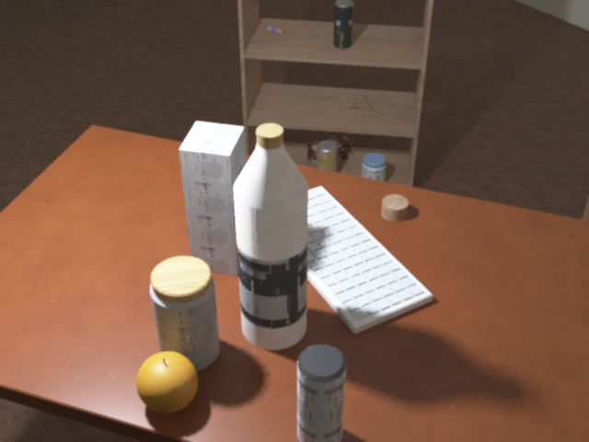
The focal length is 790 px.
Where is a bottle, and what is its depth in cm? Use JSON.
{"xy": [271, 243], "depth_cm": 93.3}
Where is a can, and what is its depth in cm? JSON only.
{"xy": [320, 394], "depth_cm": 84.9}
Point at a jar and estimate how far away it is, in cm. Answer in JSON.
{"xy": [186, 309], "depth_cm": 94.1}
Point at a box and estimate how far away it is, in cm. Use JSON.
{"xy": [213, 192], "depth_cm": 107.3}
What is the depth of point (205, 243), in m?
1.133
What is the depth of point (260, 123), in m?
2.407
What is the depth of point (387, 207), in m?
1.250
